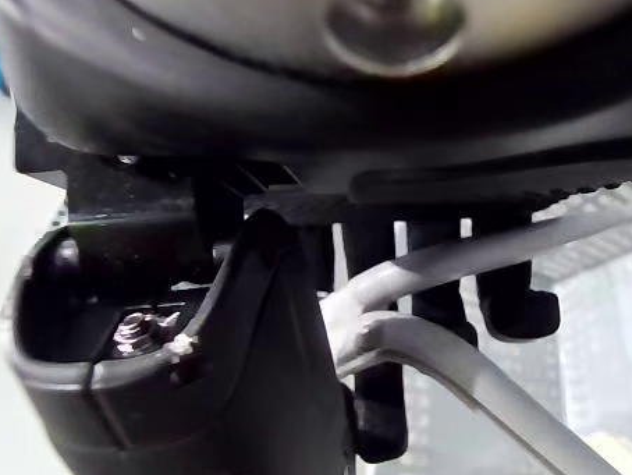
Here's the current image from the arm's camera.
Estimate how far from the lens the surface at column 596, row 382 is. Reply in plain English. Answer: Looks like 32.8 centimeters.
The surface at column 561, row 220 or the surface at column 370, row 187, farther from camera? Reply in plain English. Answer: The surface at column 561, row 220 is the more distant one.
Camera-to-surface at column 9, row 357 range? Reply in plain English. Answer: It's 5.2 centimeters away.
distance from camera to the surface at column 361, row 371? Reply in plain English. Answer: The depth is 11.2 centimeters.
